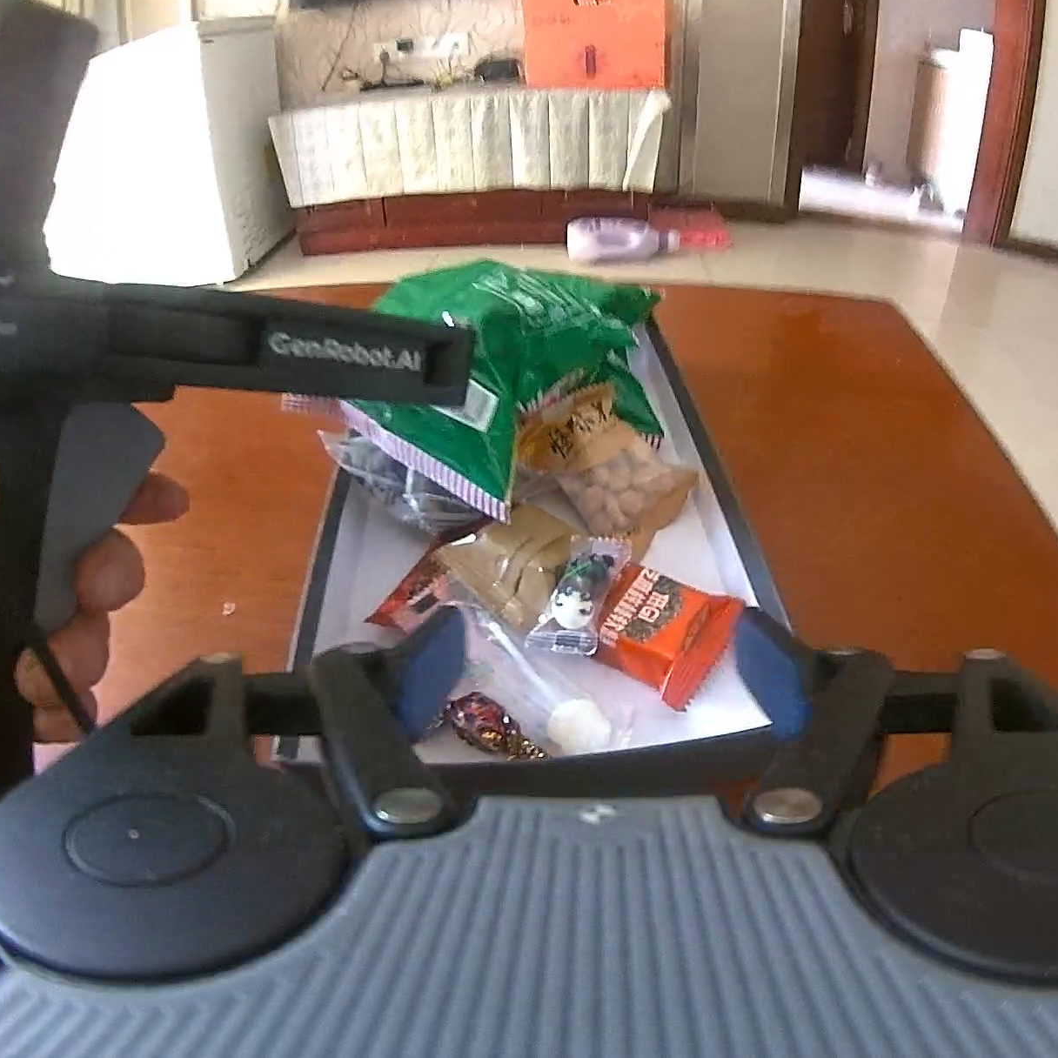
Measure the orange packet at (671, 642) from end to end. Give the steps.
True span ≈ 4.9 cm
Opposite edges: (600, 617), (720, 659)
Apparent span = √((720 − 600)² + (659 − 617)²) = 127 px
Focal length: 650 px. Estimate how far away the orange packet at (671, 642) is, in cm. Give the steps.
Depth = focal length × true span / apparent span = 650 × 4.9 / 127 = 25.1 cm
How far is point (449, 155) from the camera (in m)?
1.722
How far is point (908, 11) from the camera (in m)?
2.553
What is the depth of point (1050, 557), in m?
0.292
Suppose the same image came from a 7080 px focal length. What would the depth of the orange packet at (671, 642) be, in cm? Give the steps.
Depth = focal length × true span / apparent span = 7080 × 4.9 / 127 = 273.2 cm
